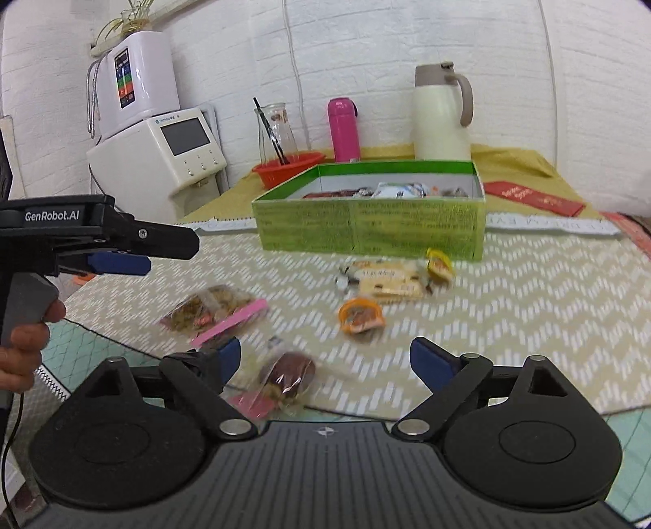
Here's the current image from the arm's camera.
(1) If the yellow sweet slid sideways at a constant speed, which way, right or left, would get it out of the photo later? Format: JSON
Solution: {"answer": "left"}
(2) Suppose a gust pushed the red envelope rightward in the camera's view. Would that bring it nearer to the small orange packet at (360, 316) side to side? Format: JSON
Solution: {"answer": "no"}
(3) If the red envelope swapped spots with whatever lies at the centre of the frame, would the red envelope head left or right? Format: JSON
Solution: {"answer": "left"}
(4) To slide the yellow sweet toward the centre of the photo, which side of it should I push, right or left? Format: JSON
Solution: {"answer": "right"}
